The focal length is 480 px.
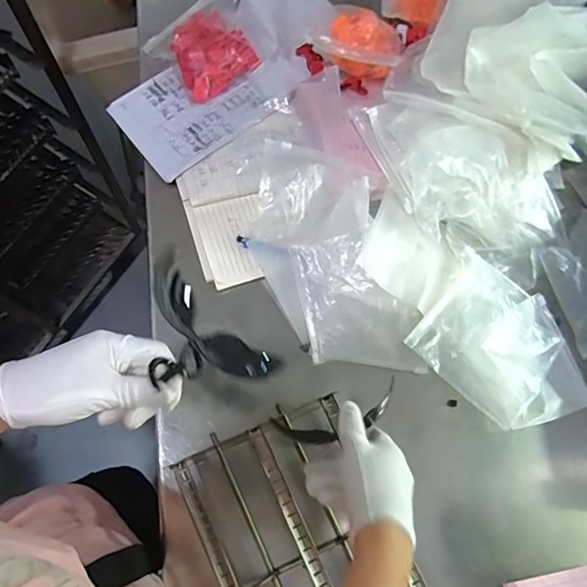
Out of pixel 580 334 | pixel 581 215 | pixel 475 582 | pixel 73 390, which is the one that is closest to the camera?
pixel 73 390

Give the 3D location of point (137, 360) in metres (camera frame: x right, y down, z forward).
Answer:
(-0.119, 0.052, 0.353)

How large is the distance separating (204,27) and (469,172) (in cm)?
40.1

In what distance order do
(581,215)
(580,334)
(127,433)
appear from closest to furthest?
(580,334) < (581,215) < (127,433)

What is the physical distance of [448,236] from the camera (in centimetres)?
62.4

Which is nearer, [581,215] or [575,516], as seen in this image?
[575,516]

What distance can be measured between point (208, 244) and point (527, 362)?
0.41 meters

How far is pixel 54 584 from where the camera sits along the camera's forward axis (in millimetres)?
274

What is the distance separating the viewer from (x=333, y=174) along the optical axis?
61.9cm

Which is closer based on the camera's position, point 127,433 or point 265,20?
point 265,20

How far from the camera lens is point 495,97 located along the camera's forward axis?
595 millimetres

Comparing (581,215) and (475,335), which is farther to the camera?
(581,215)

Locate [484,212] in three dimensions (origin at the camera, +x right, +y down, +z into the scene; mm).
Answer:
(224, -92, 601)

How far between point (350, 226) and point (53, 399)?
389 mm

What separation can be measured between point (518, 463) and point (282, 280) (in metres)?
0.36

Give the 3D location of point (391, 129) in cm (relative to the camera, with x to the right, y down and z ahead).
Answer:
(11.2, -18.9, 59.8)

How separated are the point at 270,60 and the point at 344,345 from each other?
0.40 meters

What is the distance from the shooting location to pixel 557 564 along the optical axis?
1.784ft

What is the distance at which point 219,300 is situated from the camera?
2.107 ft

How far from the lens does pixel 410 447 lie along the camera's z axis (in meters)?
0.58

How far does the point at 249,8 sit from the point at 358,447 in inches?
23.93

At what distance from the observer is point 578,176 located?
68.7 centimetres

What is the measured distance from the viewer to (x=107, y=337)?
0.35 m
